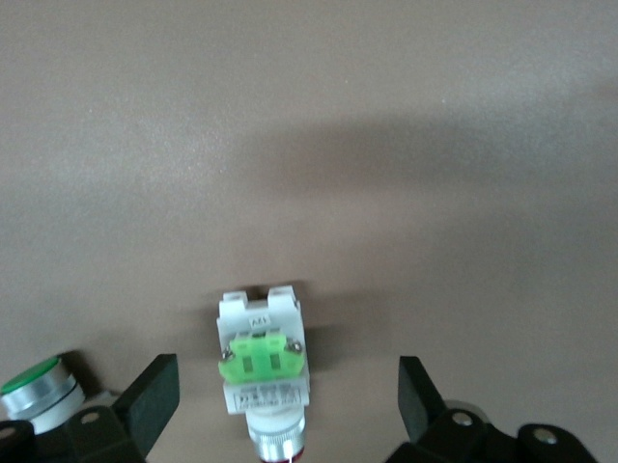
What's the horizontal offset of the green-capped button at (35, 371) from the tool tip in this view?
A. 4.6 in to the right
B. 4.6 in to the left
B.
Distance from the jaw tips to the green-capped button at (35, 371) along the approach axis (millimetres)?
6 mm
